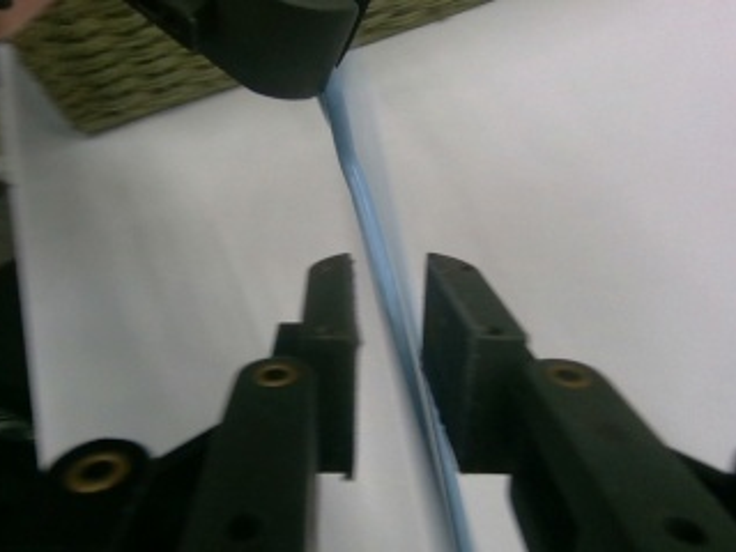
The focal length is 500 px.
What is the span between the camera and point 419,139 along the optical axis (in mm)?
280

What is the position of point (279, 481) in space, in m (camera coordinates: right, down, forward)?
(-0.010, 0.022, 0.054)

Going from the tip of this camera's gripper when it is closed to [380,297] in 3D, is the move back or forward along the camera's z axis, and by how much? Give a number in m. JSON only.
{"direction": "forward", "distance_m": 0.127}

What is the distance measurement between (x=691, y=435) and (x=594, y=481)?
19.1 centimetres

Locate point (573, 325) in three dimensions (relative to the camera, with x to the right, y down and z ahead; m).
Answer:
(0.092, 0.022, 0.230)

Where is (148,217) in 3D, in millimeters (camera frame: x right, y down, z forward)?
(-120, -32, 266)

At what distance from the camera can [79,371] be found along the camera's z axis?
23.0 cm

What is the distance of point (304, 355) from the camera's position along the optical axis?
0.078m

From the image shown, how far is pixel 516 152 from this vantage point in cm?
27.3

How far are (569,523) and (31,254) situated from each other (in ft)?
0.953

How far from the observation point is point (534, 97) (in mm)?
290

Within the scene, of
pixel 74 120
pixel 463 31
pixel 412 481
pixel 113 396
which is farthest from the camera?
pixel 463 31

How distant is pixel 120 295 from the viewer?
246mm

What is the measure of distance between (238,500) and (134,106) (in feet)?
0.968

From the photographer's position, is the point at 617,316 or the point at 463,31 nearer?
the point at 617,316

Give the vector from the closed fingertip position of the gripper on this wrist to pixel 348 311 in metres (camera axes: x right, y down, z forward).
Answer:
(-0.006, 0.000, -0.025)

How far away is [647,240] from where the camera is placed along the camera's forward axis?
0.247 m

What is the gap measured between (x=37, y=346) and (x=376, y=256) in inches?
6.79

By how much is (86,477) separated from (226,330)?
0.179m

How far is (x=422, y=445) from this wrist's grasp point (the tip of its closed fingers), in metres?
0.118

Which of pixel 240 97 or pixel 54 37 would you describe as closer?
pixel 54 37

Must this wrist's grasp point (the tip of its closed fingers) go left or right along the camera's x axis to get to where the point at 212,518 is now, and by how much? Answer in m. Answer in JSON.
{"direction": "left", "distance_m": 0.018}

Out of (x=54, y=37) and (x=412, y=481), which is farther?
(x=54, y=37)

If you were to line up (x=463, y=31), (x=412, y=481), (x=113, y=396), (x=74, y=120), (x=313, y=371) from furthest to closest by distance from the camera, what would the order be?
(x=463, y=31)
(x=74, y=120)
(x=113, y=396)
(x=412, y=481)
(x=313, y=371)

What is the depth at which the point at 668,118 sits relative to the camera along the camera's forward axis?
279 millimetres

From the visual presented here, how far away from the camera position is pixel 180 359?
23.0 centimetres

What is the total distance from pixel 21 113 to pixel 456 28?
282 millimetres
